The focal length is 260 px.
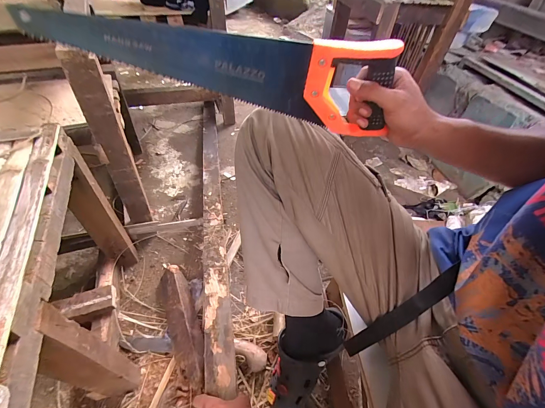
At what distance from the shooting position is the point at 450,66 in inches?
43.15

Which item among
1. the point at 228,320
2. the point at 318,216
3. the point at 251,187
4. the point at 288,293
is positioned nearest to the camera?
the point at 318,216

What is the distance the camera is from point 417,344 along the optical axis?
13.05 inches

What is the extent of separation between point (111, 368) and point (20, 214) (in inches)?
12.15

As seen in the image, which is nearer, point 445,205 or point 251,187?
point 251,187

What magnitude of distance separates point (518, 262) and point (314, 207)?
228 millimetres

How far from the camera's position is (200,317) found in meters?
0.685

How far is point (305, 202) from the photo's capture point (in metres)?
0.385

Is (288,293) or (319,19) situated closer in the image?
(288,293)

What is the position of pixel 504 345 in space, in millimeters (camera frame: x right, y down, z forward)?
(231, 141, 256)

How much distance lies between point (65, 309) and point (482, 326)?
776 millimetres

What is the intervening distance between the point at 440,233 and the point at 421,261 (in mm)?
58

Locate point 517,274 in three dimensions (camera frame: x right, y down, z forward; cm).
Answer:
(23.2, 6.7, 24.3)

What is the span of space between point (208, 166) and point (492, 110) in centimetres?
103.3

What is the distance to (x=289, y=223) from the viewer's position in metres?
0.434

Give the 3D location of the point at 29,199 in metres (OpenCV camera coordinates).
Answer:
(-0.331, -0.007, 0.364)

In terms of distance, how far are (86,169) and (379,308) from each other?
619 mm

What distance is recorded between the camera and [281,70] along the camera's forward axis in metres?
0.309

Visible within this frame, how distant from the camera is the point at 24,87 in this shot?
0.700 m

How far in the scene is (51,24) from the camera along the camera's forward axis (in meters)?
0.275

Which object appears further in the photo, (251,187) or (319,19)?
(319,19)

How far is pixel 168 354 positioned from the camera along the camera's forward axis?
0.642 meters

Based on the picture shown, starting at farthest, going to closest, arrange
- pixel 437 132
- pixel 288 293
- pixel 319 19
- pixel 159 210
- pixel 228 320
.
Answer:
pixel 319 19 > pixel 159 210 > pixel 228 320 > pixel 288 293 > pixel 437 132
